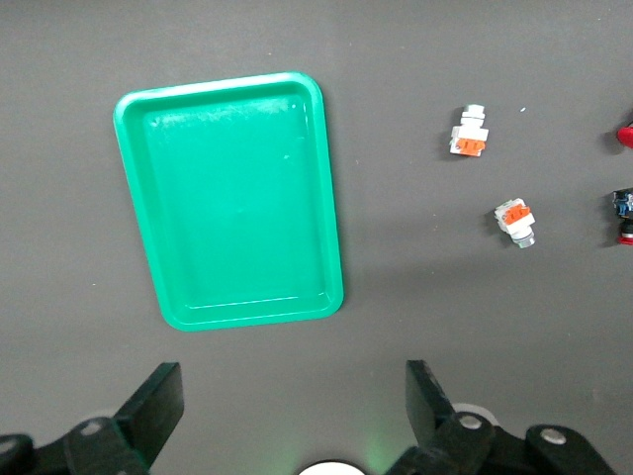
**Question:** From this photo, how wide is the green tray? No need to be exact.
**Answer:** 10 inches

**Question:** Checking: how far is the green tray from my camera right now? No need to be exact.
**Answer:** 21 inches

